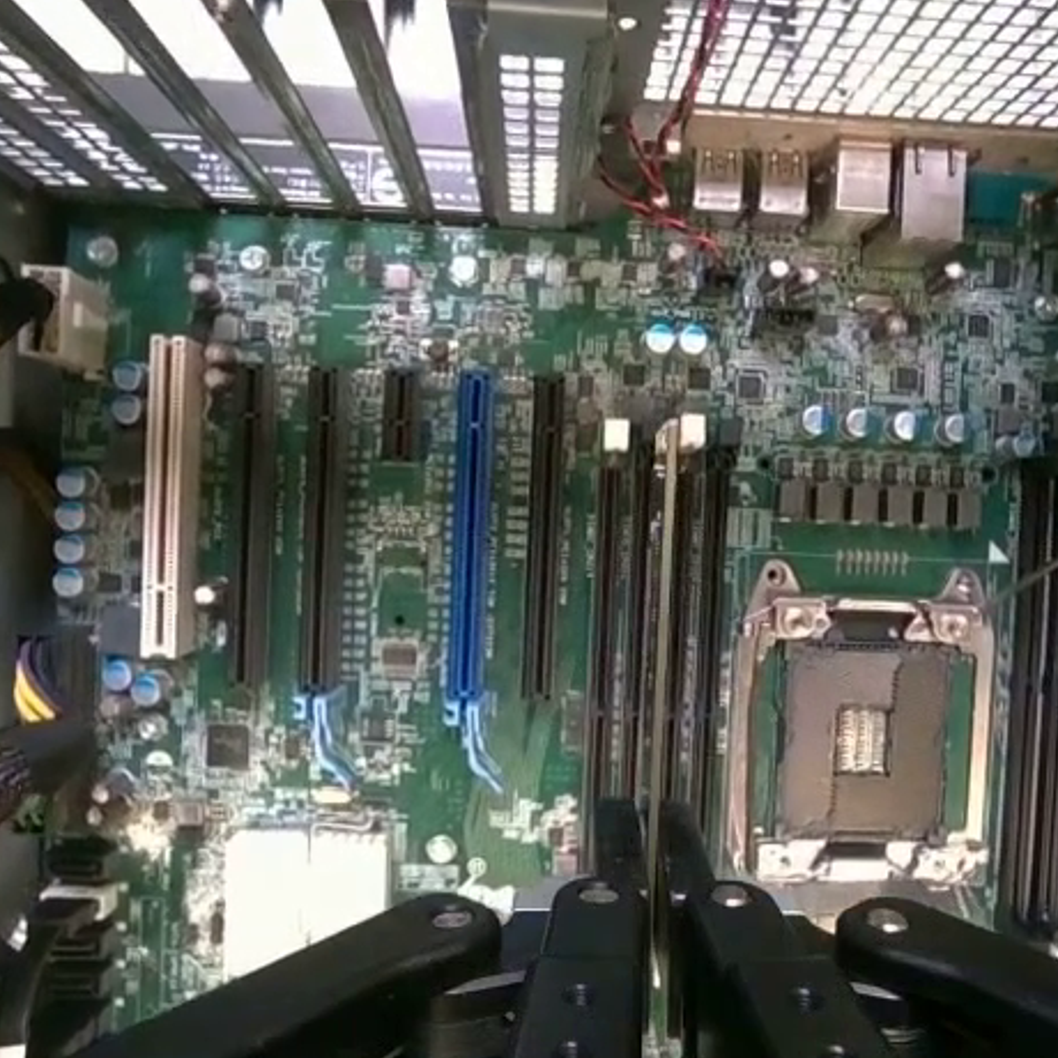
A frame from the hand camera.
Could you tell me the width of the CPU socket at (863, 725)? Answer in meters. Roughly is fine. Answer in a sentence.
The span of the CPU socket at (863, 725) from edge to edge is 0.08 meters.
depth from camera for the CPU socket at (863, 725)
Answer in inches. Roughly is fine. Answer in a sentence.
From where the picture was taken, the CPU socket at (863, 725) is about 10 inches away.
